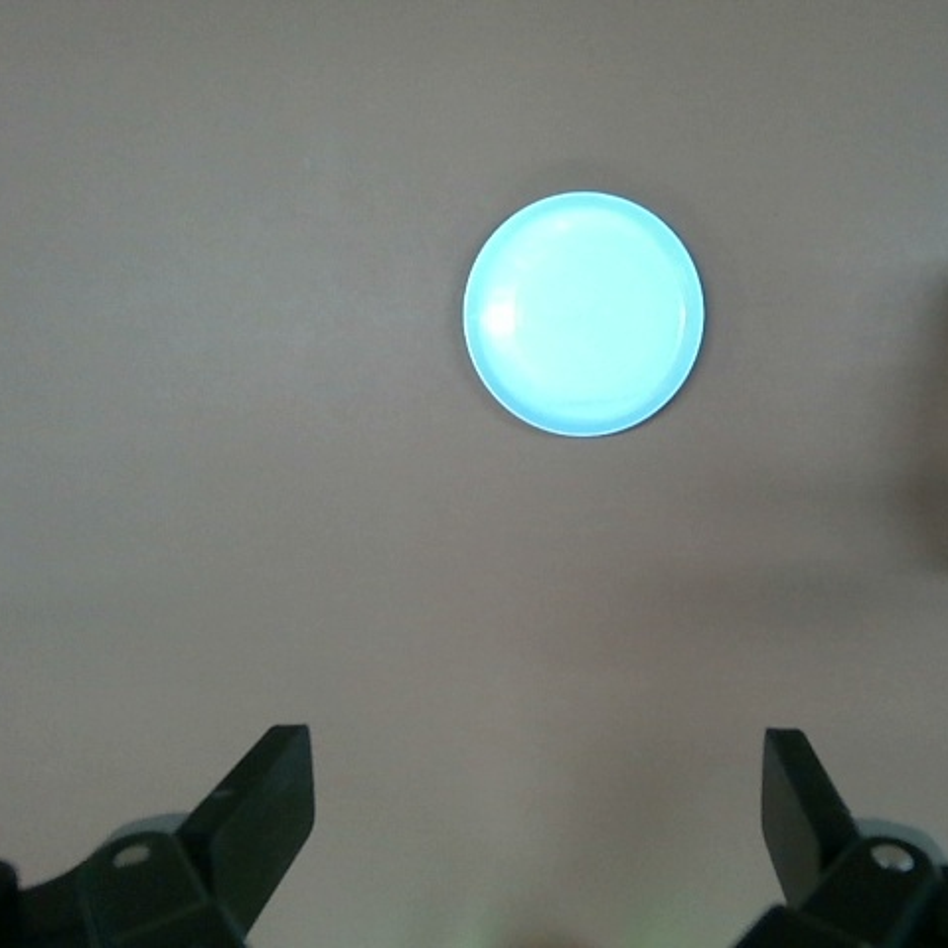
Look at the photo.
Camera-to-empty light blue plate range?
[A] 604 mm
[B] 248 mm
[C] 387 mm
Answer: A
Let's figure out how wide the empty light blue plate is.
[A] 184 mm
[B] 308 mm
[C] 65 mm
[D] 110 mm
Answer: A
